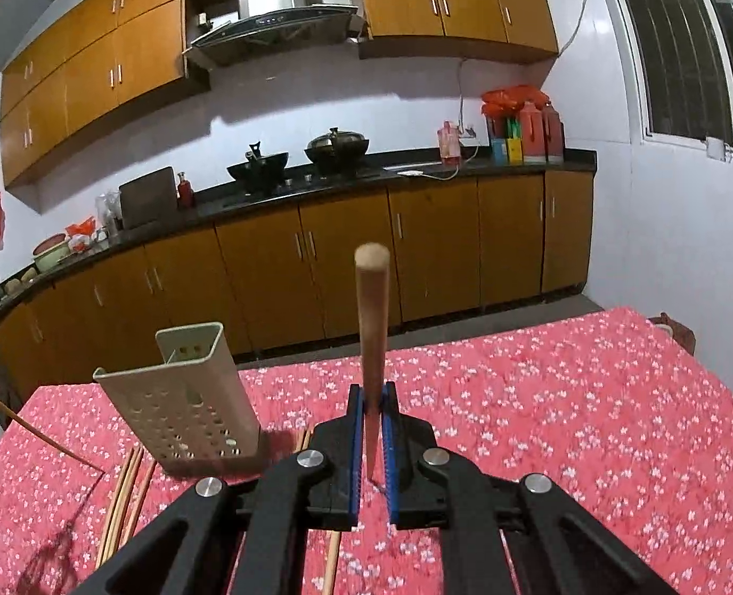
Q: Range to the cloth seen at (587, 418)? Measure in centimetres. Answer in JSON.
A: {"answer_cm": 28}
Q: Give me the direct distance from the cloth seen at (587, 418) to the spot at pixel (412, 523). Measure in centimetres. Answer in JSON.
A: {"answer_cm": 32}
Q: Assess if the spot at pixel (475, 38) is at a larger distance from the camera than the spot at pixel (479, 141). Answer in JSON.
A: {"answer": false}
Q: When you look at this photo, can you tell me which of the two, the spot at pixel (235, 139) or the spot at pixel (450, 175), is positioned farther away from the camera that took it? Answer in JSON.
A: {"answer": "spot at pixel (235, 139)"}
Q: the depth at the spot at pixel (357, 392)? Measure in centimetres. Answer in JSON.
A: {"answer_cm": 11}
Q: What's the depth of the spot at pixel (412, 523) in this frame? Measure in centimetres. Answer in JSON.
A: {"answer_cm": 6}
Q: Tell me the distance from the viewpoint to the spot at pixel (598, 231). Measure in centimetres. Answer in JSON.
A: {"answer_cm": 146}
